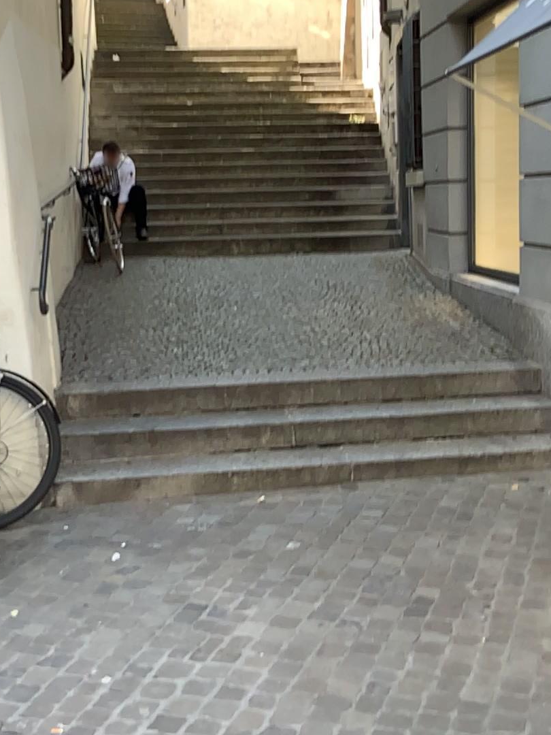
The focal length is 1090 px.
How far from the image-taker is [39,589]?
4.19 meters

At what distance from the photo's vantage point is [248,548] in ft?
14.8

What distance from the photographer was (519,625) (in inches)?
146

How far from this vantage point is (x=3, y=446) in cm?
494

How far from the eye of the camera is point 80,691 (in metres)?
3.41

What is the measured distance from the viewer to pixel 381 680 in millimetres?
3379

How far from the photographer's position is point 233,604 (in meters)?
3.98
